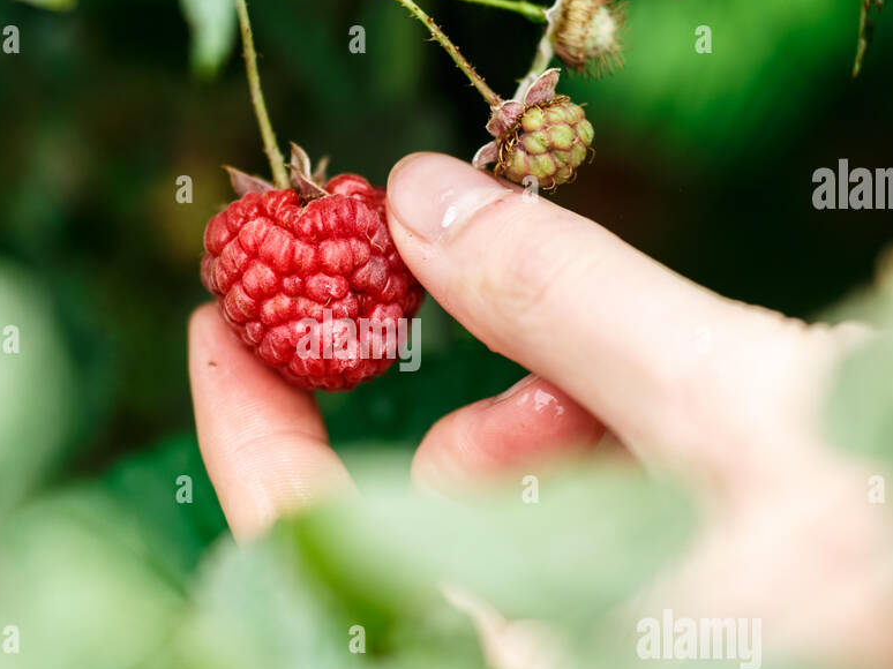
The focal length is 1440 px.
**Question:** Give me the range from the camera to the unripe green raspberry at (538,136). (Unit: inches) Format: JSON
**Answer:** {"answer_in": 5.2}

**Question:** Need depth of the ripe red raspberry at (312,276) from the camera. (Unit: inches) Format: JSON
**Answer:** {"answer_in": 5.4}

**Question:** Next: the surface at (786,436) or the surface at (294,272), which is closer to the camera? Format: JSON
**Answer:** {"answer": "surface at (786,436)"}

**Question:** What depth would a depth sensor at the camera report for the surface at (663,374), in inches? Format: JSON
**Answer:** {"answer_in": 4.7}

